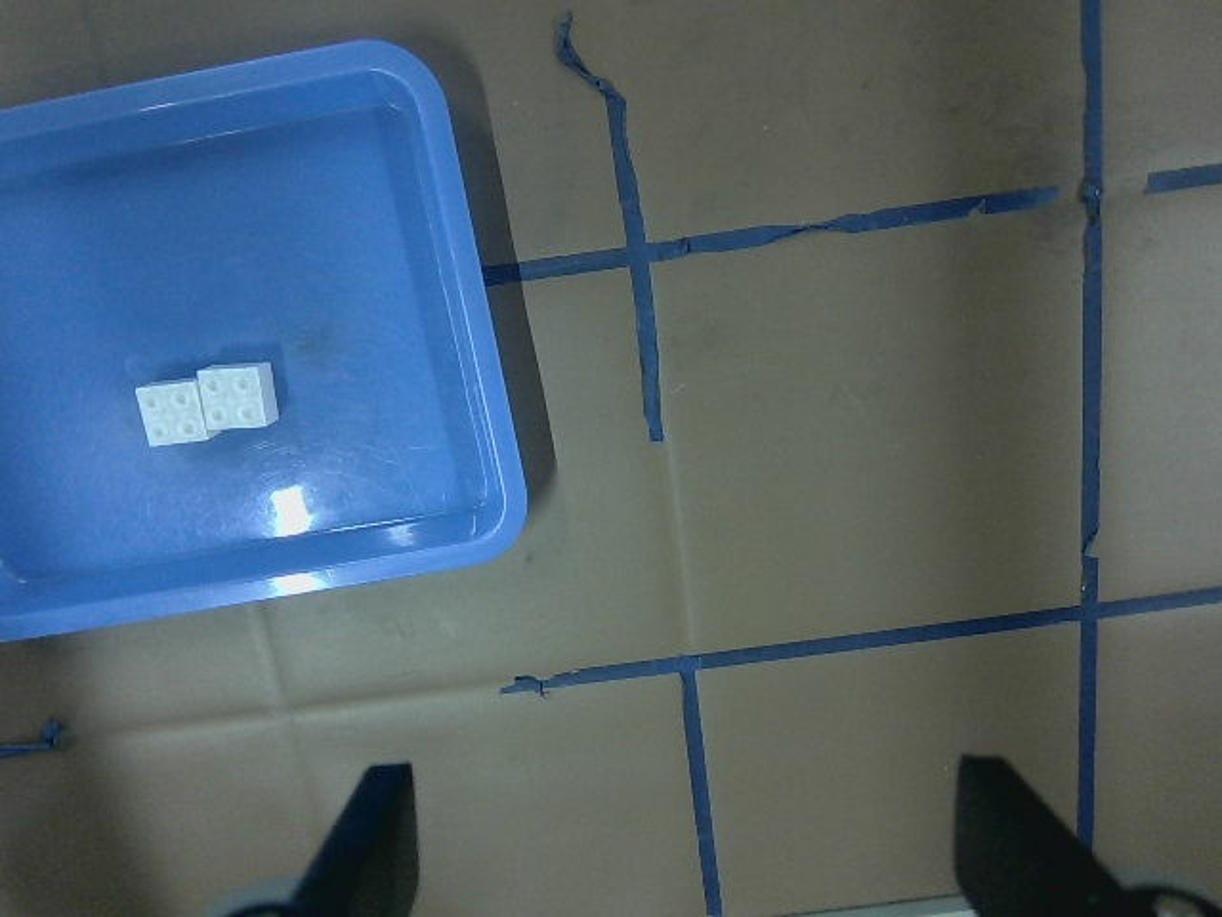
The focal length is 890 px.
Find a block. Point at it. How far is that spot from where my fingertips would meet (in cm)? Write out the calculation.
Where the fingertips would meet: pixel (680, 778), depth ≈ 16.0 cm
Block: pixel (239, 392), depth ≈ 46.2 cm
Ahead = object depth - fingertip depth = 46.2 - 16.0 = 30.2 cm
Right of the fingertips ≈ -20.7 cm
Down from the fingertips ≈ -9.2 cm
Straight-line distance = sqrt(ahead^2 + right^2 + down^2) = sqrt(30.2^2 + (-20.7)^2 + (-9.2)^2) = 37.8 cm
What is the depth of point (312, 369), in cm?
47.8
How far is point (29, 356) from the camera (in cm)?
47.6
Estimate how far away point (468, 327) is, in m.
0.442
